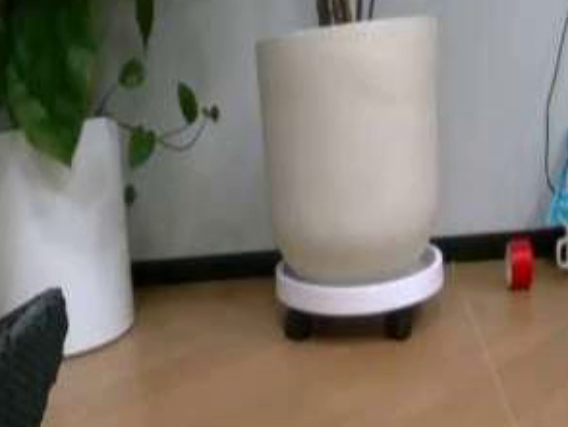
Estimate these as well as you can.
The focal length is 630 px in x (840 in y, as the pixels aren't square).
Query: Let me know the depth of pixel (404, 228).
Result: 1331 mm
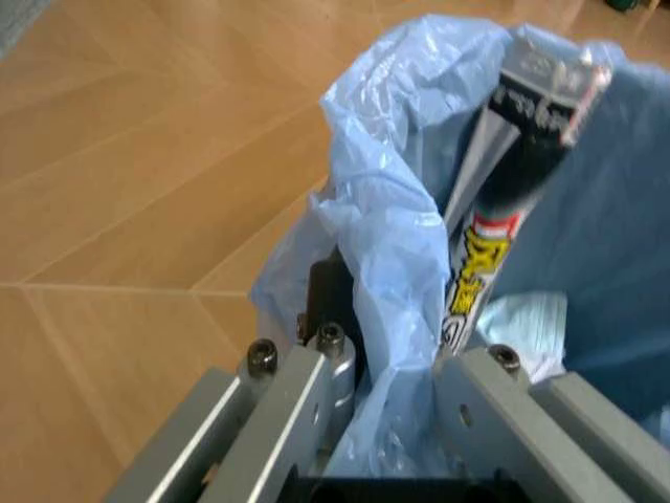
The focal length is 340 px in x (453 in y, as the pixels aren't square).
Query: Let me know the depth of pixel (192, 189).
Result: 558 mm
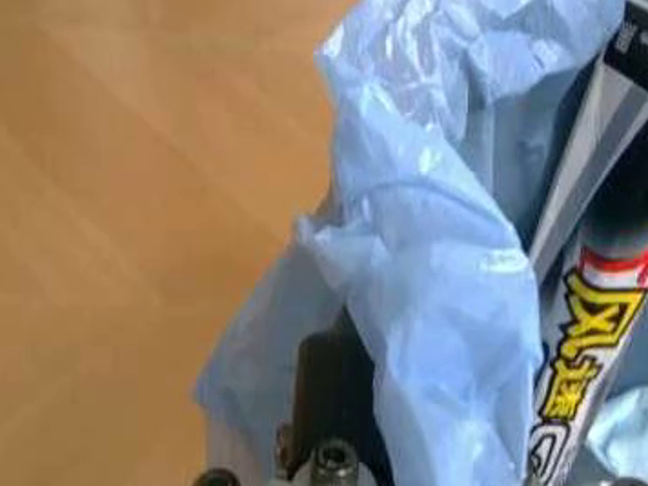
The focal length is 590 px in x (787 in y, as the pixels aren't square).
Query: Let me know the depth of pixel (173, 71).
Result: 812 mm
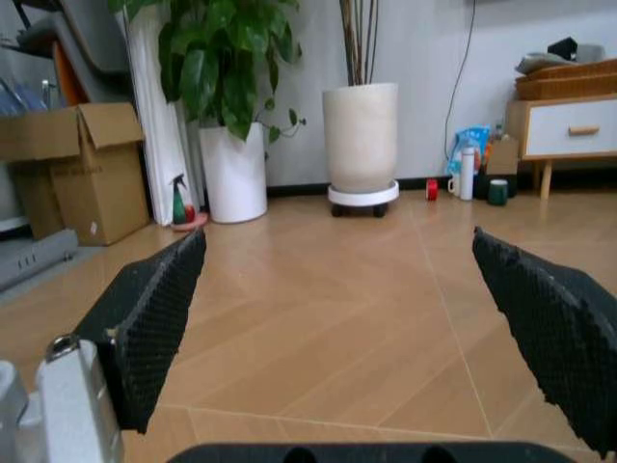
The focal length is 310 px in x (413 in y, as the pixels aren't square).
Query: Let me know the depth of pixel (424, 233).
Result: 1396 mm
